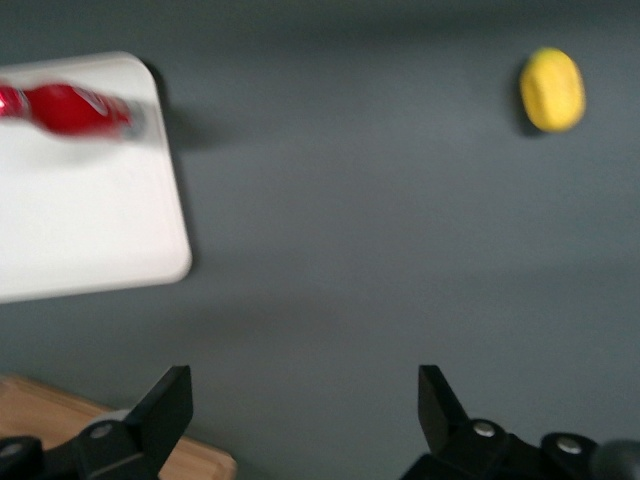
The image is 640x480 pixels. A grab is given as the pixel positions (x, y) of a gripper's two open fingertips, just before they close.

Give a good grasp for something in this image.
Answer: [[514, 125], [579, 68]]

